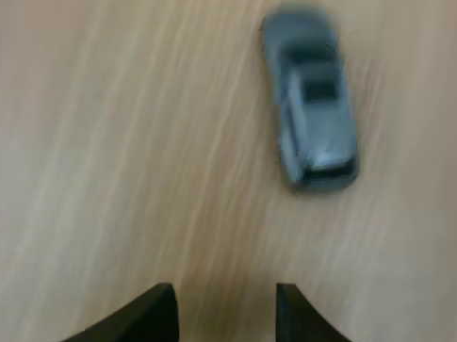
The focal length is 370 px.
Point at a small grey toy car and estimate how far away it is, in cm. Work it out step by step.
Pixel: (317, 123)
Edges: (275, 102), (347, 91)
Apparent size = √((347 − 275)² + (102 − 91)²) = 73 px
Actual size ≈ 2.5 cm
Depth = focal length × actual size ÷ apparent size = 370 × 2.5 ÷ 73 = 12.7 cm
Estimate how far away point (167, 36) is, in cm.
13.9
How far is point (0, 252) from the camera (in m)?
0.128
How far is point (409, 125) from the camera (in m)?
0.147
